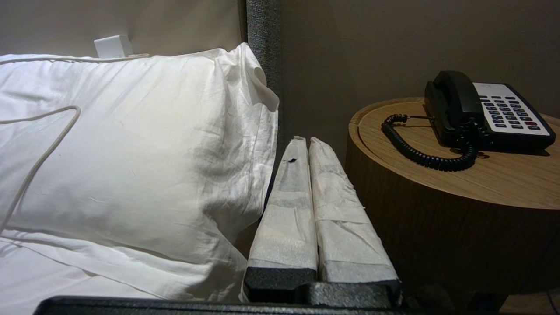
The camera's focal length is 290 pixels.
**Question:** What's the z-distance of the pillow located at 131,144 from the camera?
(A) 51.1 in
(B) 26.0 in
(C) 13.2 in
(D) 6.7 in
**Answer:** C

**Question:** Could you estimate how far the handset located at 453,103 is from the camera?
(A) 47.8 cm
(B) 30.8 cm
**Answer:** A

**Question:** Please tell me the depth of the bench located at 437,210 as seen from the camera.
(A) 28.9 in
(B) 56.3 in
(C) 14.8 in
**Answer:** C

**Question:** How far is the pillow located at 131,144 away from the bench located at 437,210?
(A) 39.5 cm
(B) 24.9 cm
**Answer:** A

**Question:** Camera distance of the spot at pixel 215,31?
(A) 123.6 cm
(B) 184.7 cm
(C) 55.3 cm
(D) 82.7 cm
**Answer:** C

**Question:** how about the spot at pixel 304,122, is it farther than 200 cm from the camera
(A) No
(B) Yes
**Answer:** A

